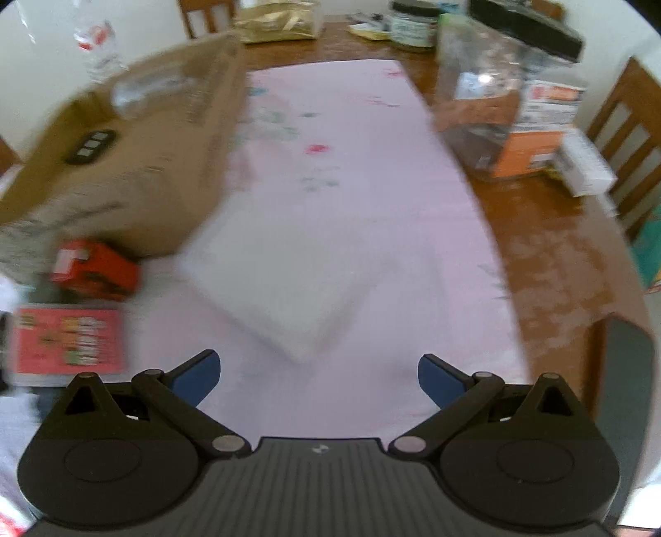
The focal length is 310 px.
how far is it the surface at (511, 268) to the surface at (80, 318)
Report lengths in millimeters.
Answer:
289 millimeters
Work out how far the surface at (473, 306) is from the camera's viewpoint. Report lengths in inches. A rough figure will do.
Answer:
7 inches
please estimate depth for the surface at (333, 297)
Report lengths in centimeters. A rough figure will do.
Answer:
18 centimeters
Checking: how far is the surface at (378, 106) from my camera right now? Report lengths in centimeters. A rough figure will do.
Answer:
26 centimeters
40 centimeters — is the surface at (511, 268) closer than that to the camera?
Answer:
yes
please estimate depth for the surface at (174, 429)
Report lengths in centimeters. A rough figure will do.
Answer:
6 centimeters
